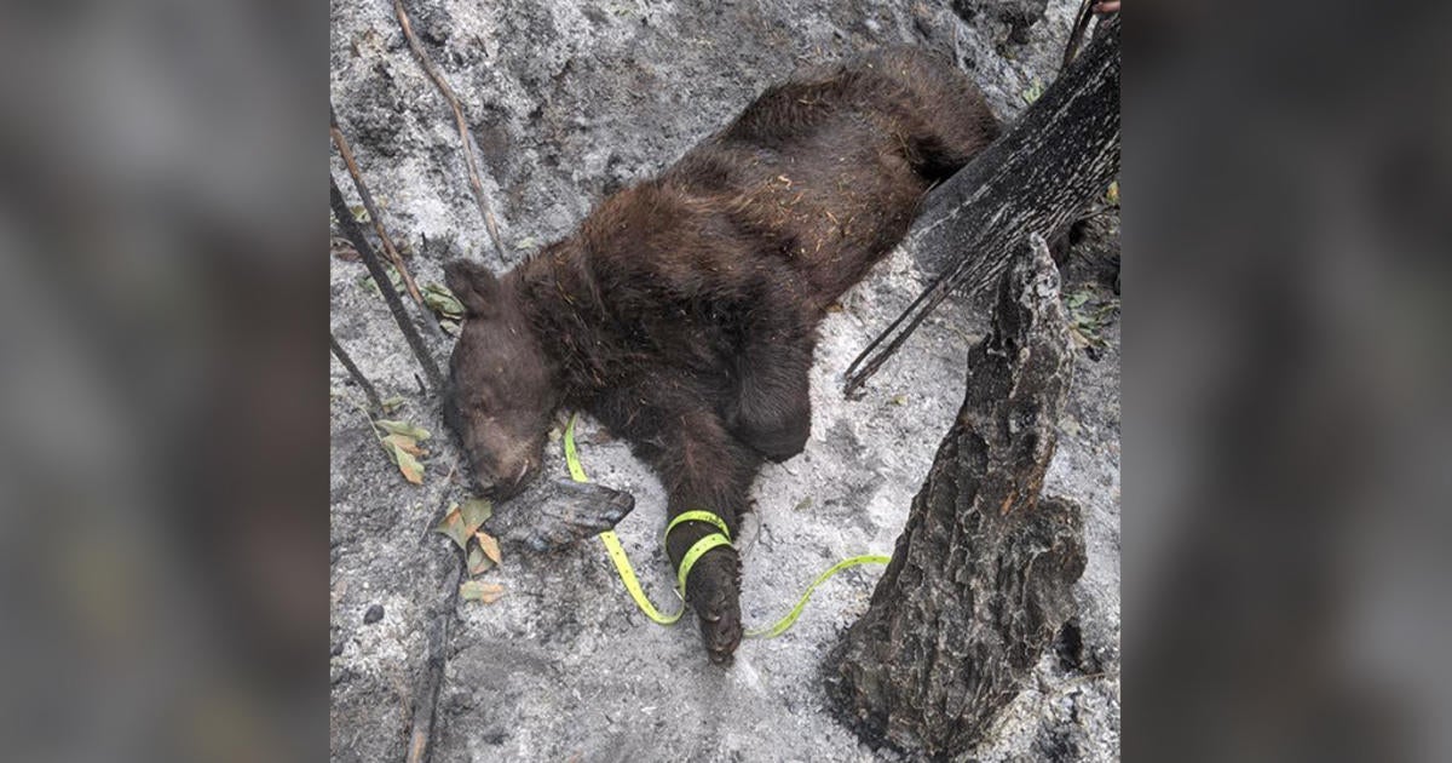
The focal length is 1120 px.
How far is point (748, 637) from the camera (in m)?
1.270
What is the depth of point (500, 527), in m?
1.329
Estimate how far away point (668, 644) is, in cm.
126.8
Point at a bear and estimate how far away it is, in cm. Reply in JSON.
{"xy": [710, 297], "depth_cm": 160.6}
